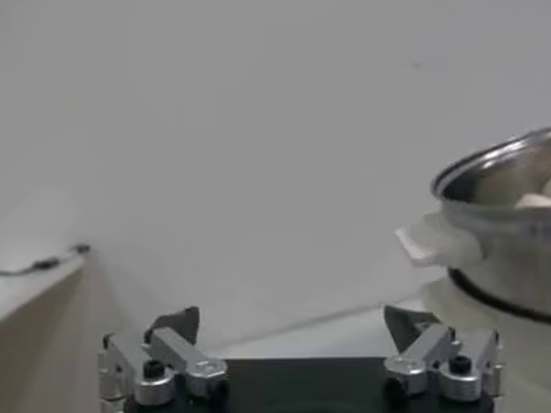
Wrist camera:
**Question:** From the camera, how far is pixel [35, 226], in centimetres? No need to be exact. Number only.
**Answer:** 72

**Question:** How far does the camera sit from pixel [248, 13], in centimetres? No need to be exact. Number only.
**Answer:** 63

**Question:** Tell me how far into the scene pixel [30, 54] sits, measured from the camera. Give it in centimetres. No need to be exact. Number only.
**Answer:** 66

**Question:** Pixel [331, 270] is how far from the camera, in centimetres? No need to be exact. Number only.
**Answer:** 70

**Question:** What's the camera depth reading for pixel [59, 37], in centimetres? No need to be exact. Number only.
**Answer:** 65

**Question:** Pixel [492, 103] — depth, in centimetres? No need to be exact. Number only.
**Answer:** 63

